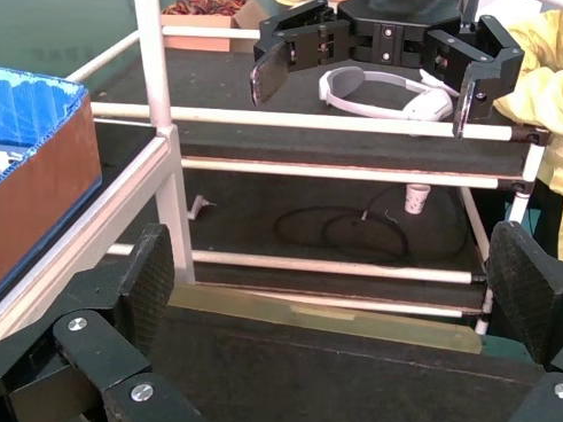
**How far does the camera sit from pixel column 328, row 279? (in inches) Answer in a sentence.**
From the viewpoint of this photo, pixel column 328, row 279 is 44.1 in away.

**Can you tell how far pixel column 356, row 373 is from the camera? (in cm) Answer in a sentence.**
In this image, the depth of pixel column 356, row 373 is roughly 48.1 cm.

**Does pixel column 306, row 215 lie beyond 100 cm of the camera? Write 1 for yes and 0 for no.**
1

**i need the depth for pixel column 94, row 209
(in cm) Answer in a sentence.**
Pixel column 94, row 209 has a depth from the camera of 43.5 cm.

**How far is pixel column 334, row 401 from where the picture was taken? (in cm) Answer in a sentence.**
The camera sees pixel column 334, row 401 at a depth of 45.8 cm.

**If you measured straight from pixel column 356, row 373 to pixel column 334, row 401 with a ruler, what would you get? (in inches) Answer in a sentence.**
The segment joining pixel column 356, row 373 and pixel column 334, row 401 has a length of 1.5 in.

